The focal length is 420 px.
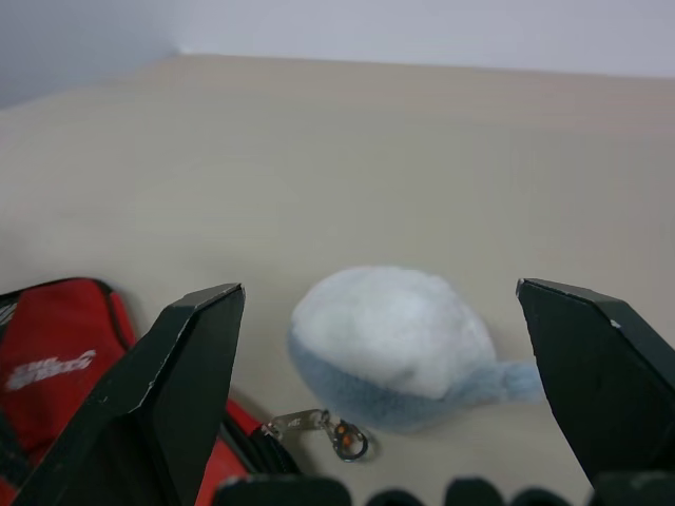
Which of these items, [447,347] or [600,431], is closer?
[600,431]

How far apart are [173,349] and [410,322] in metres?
0.09

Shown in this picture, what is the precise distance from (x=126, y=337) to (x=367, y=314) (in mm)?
143

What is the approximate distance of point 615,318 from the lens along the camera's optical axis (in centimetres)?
7.1

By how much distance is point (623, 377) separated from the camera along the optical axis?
6.7 centimetres

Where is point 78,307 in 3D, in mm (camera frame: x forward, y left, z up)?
(235, 145, -30)

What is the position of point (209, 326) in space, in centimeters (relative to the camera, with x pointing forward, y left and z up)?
(8.0, 2.4, -1.4)

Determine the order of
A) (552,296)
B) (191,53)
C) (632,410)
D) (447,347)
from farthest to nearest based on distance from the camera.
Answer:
(191,53) > (447,347) > (552,296) > (632,410)

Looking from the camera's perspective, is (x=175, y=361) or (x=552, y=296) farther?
(x=552, y=296)

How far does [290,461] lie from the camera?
16.2 cm

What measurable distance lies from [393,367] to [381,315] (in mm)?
18

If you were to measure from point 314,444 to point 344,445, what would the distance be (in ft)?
0.04

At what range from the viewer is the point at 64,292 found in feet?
0.80

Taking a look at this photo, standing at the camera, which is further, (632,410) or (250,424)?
(250,424)

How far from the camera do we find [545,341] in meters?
0.09

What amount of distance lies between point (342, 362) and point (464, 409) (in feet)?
0.21

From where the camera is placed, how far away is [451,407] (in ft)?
0.46

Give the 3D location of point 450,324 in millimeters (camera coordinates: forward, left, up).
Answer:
(140, -40, -24)

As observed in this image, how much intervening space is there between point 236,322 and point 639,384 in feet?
0.26

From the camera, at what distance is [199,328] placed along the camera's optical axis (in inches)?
2.94

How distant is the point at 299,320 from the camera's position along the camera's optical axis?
0.532 feet

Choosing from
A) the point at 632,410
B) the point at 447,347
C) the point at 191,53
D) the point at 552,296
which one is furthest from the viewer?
the point at 191,53

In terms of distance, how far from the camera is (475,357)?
0.14 metres
